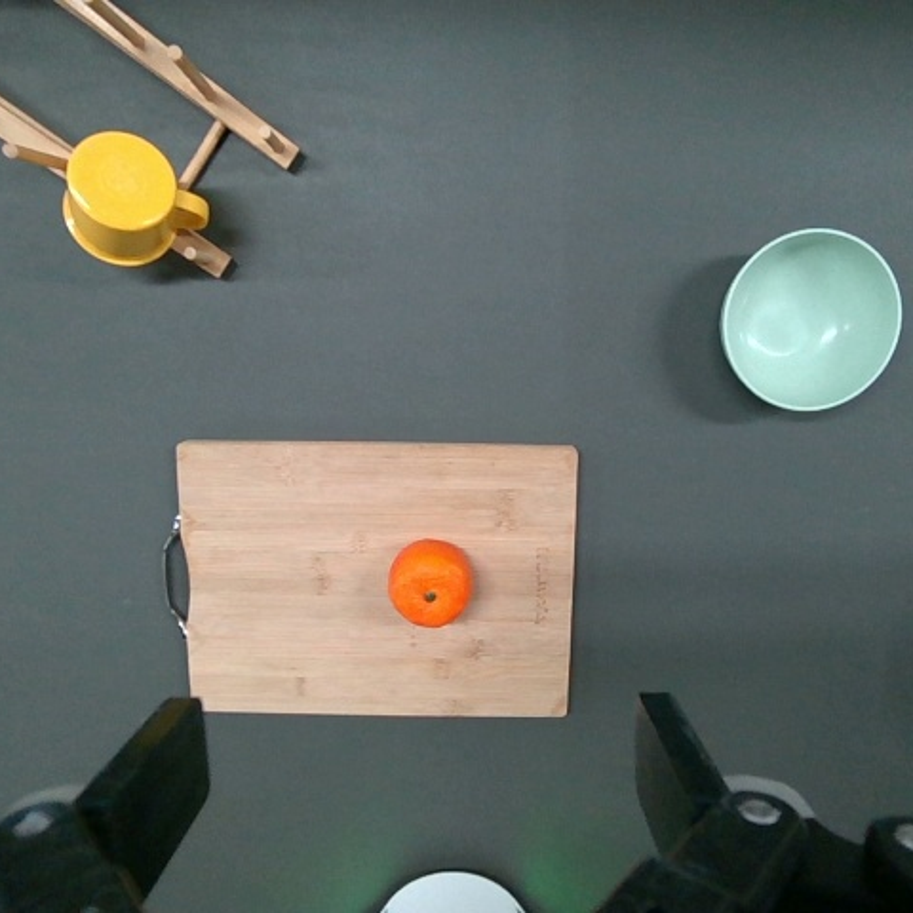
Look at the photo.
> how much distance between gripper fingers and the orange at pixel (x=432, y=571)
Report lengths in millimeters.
405
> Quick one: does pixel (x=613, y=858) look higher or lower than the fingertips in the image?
lower
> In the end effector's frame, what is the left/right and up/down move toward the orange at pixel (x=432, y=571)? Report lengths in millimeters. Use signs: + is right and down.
-19, 55
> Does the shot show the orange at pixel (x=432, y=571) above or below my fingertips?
above
